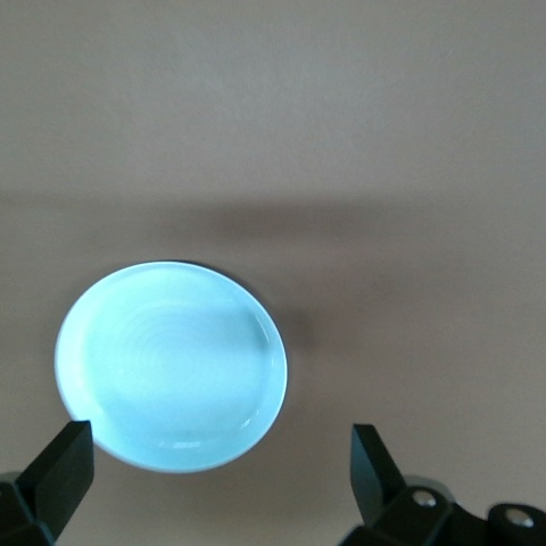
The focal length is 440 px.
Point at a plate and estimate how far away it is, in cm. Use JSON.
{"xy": [170, 355], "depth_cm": 36.2}
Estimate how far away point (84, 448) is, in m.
0.144
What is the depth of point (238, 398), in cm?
36.9
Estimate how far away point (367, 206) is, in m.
0.328
